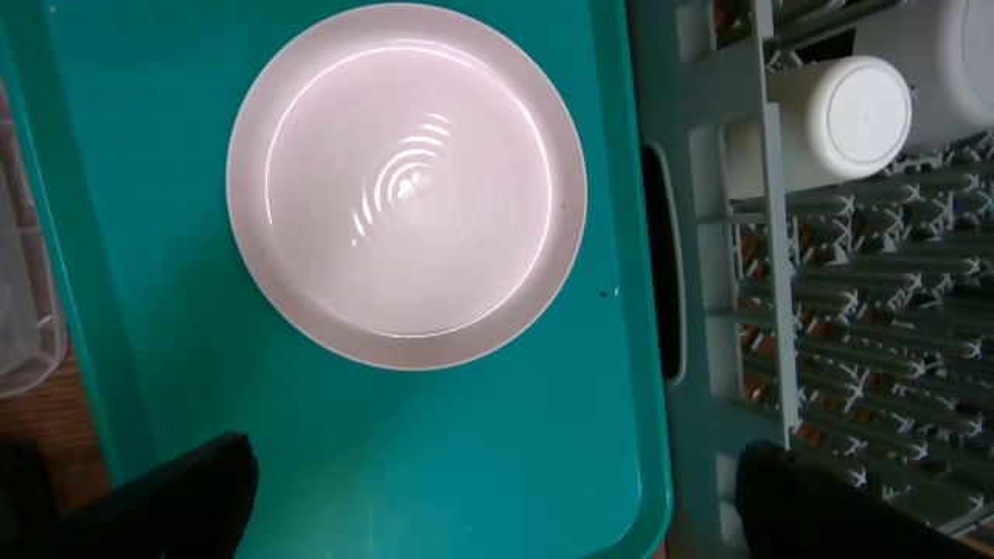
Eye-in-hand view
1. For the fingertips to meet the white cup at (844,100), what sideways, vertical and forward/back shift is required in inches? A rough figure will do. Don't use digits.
Right: six inches, up: two inches, forward: seven inches
